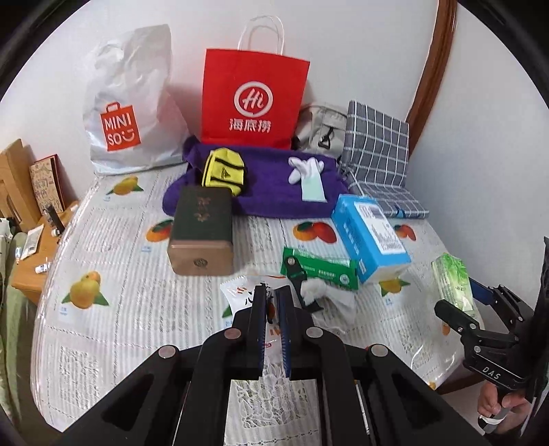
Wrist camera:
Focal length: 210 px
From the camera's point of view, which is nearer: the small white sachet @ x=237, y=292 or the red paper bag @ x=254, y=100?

the small white sachet

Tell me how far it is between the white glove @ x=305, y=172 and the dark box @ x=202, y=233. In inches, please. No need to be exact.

10 inches

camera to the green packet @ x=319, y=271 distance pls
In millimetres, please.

310 millimetres

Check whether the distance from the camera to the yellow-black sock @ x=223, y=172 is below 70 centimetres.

yes

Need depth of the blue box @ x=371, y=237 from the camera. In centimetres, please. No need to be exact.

30 centimetres

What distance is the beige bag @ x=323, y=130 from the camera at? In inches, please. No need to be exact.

19 inches

